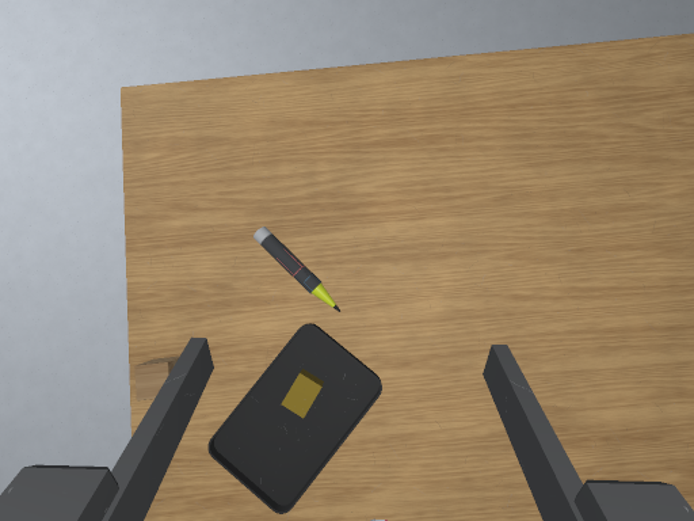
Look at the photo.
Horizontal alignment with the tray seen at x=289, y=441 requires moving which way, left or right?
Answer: Left.
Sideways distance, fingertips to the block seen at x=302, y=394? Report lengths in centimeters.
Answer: Left 5.1cm.
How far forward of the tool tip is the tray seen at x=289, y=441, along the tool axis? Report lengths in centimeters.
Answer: 16.0cm.
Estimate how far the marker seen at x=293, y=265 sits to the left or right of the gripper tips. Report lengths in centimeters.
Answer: Left 6.5cm.
